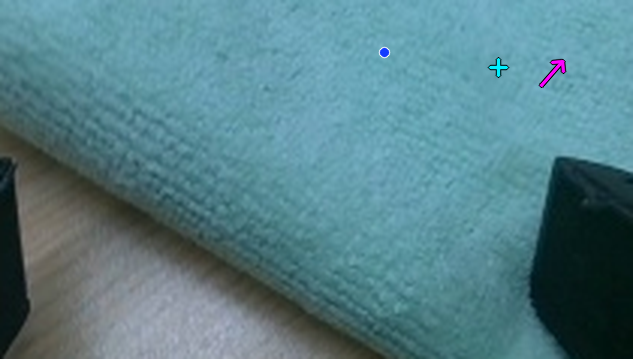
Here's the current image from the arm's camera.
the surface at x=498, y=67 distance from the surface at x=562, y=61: 1.1 cm
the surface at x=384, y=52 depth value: 10.8 cm
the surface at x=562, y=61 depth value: 11.5 cm
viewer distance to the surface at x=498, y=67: 11.2 cm
